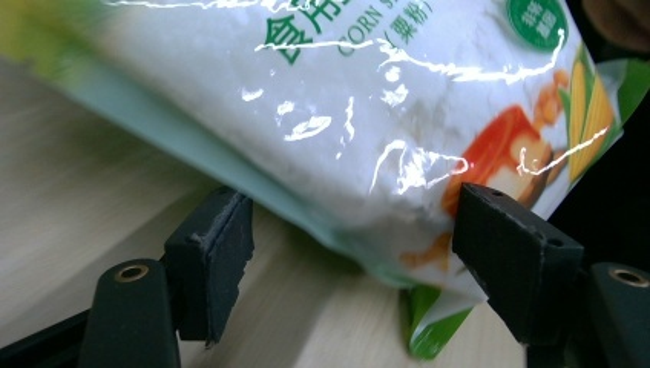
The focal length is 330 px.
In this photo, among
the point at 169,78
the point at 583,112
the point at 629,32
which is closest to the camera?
the point at 169,78

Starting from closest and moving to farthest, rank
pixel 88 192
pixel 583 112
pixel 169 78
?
pixel 169 78 < pixel 88 192 < pixel 583 112

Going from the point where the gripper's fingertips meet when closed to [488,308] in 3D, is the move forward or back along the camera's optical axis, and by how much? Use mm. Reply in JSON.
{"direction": "forward", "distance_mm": 58}

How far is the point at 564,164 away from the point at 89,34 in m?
0.151

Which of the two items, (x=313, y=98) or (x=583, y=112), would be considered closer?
(x=313, y=98)

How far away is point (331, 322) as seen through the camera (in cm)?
12.1

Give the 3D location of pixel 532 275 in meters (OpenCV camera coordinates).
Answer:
(0.042, 0.018, 0.066)

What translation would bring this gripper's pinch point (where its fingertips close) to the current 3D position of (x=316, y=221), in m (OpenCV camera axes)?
(-0.012, 0.004, -0.012)

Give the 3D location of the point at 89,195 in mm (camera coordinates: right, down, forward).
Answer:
(-72, 3, 100)

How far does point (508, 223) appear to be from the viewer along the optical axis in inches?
2.87

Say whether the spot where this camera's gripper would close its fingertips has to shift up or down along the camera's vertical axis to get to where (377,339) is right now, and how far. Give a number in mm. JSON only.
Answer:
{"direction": "down", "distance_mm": 52}

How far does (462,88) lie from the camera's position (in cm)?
9.0

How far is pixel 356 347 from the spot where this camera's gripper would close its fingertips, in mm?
53

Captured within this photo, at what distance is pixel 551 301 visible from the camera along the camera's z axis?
0.066 m

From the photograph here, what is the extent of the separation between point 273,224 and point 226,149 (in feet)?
0.186

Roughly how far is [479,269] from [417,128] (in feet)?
0.141

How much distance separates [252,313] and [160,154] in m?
0.065

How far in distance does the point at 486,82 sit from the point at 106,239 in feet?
0.403

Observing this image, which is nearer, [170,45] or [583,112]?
[170,45]

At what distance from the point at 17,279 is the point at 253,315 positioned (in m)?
0.062

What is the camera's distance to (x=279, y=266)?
0.122 meters

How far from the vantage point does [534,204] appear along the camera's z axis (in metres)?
0.104

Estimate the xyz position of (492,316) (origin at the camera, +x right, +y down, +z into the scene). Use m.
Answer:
(0.086, 0.068, 0.170)

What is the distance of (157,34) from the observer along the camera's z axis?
0.071m

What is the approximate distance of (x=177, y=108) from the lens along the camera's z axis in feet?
0.239

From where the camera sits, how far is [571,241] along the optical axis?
0.212 ft

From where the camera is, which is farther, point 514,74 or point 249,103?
point 514,74
